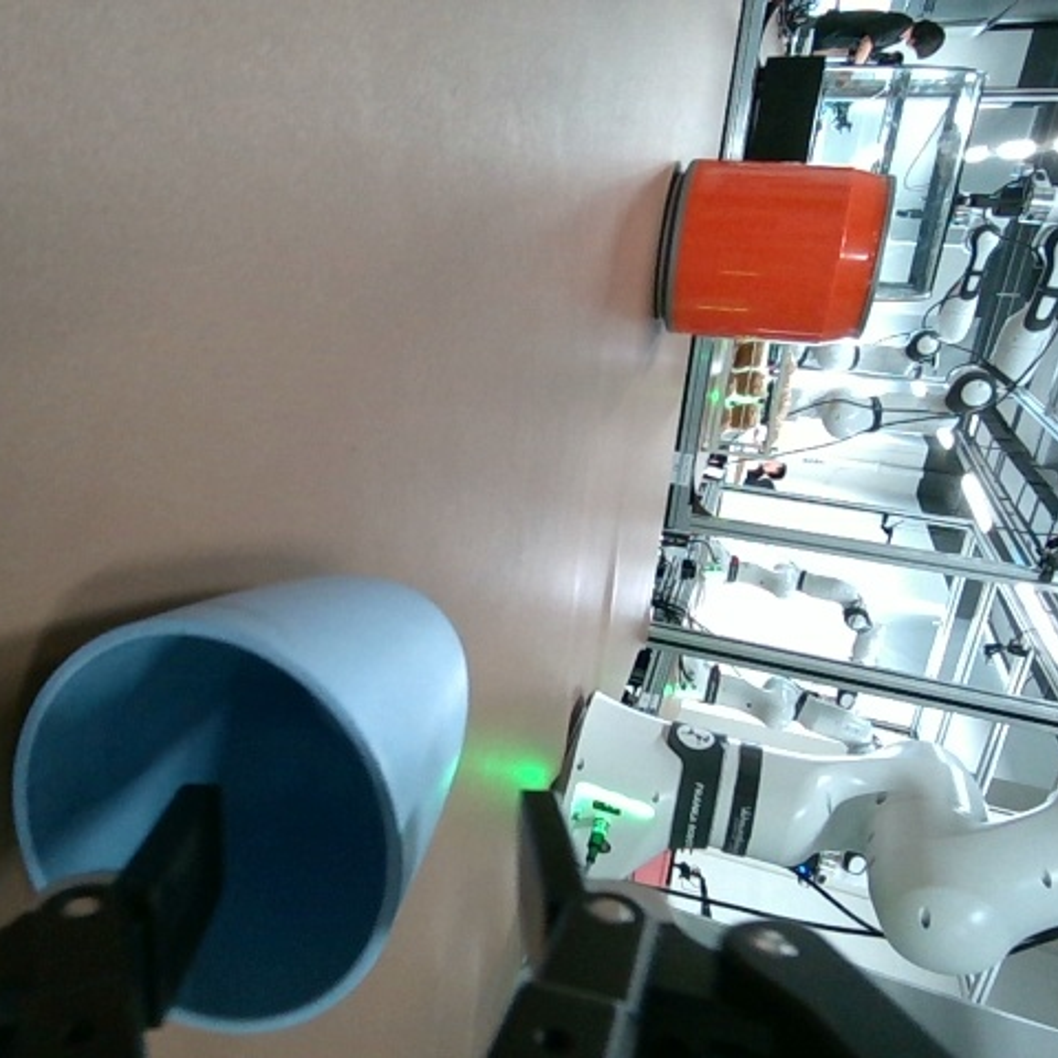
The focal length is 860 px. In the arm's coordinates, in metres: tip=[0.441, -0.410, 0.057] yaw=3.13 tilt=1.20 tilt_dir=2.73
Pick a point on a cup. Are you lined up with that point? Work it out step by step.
Cup: at (351, 684)
Where the gripper would land, going straight down: (129, 785)
Offset right in the picture ≈ 0.005 m
Offset up in the picture ≈ 0.037 m
Picture right, in the arm's axes = (cos(yaw), sin(yaw)) = (cos(3.13), sin(3.13)) = (-1.000, 0.012)
Picture up, in the arm's axes = (-sin(yaw), cos(yaw)) = (-0.012, -1.000)
Move = offset right × picture right + offset up × picture up = 0.005 × (-1.000, 0.012) + 0.037 × (-0.012, -1.000) = (-0.005, -0.037) m
Goal = tip + move = (0.441, -0.410) + (-0.005, -0.037) = (0.436, -0.447) m
Distance to move = √((-0.005)² + (-0.037)²) = 0.037 m
Lined up (within 0.02 m)? 0.037 ≥ 0.02, so no
